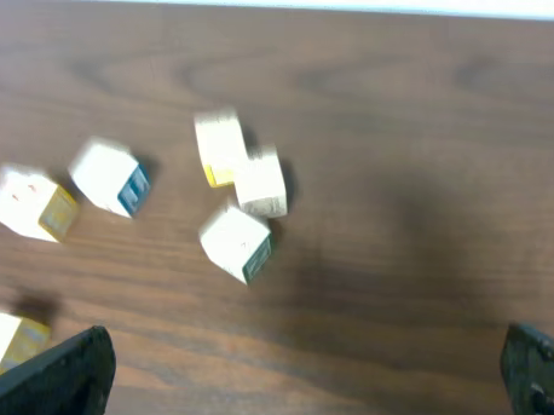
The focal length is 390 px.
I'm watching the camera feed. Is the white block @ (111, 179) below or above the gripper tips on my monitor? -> above
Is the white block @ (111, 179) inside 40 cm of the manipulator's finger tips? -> yes
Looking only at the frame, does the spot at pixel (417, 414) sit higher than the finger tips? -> no
